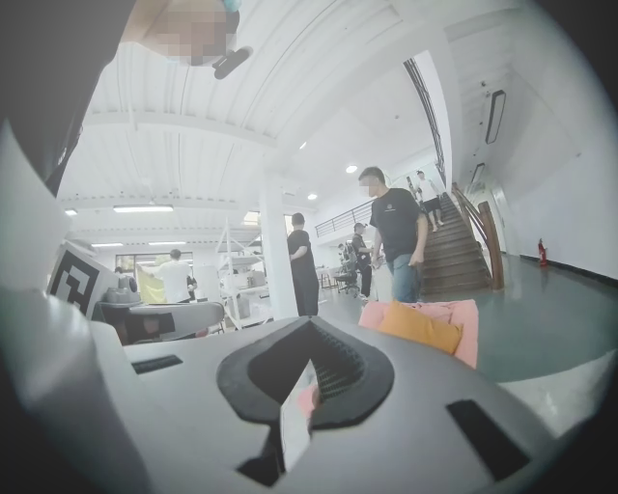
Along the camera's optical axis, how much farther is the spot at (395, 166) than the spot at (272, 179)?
4.0 meters
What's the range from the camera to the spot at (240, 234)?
2.2 meters
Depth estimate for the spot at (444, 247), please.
2.5 meters
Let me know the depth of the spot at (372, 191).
1.2 meters
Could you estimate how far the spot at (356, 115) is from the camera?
3.6 meters
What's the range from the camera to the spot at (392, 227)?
1.1 meters
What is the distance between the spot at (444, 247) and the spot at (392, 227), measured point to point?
2.7 meters
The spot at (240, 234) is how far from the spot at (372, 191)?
2.0 meters
